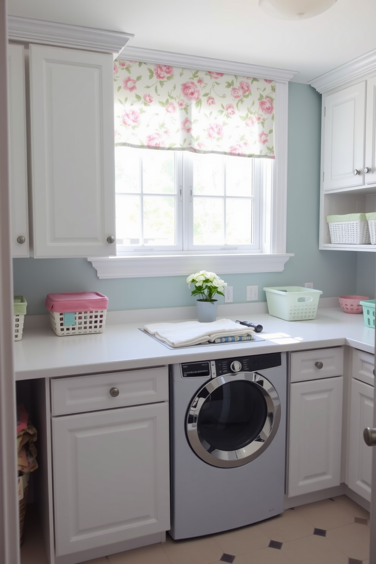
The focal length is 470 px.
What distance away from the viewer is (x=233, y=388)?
2090 millimetres

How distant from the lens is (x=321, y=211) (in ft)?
9.98

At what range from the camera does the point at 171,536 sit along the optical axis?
2107 mm

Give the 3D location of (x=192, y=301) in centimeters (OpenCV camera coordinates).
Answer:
(3, 12, 277)

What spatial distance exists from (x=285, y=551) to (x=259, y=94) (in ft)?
7.91

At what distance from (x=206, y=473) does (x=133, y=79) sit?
2.00 meters

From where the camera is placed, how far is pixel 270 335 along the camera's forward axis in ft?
7.64

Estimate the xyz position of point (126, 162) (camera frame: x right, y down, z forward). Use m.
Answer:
(-0.34, -0.67, 2.63)

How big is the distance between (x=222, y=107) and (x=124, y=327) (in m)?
1.39

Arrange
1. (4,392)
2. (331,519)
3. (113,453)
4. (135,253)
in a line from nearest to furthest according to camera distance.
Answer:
1. (4,392)
2. (113,453)
3. (331,519)
4. (135,253)

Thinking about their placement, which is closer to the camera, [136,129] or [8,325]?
[8,325]

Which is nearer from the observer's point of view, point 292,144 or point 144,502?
point 144,502

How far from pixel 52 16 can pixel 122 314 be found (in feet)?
4.81

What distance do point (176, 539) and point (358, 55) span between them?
2.59m

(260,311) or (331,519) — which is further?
(260,311)

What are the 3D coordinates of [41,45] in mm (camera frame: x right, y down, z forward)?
(-640, -1033, 2047)

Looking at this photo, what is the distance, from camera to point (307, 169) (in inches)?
119

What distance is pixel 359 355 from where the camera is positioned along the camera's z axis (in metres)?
2.25

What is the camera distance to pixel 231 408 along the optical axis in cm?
210

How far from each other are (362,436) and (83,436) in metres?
1.36

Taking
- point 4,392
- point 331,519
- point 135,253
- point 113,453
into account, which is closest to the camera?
point 4,392

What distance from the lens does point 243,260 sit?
112 inches

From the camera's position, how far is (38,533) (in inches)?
84.7
